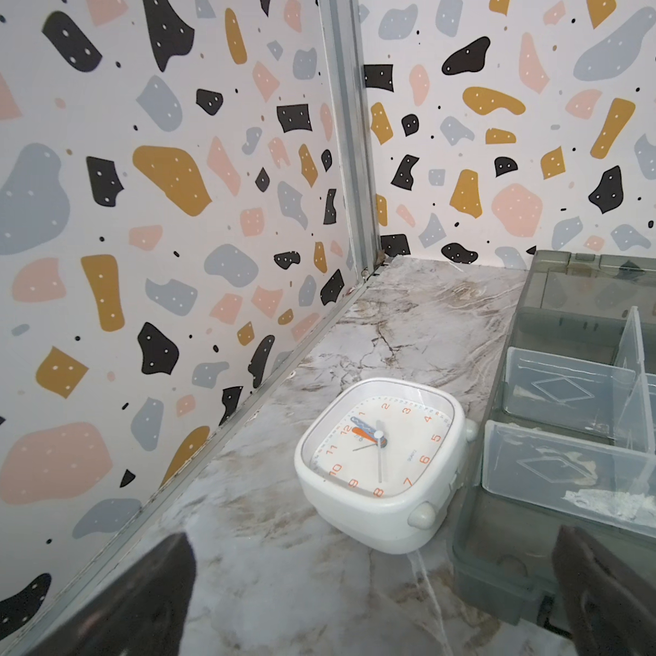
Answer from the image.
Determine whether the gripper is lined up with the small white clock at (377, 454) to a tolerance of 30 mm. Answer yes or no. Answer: No
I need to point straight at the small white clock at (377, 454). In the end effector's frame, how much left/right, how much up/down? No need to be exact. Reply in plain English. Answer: Move the gripper 2 mm right and 64 mm down.
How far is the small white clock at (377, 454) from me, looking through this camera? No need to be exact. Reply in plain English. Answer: 217 mm or so.
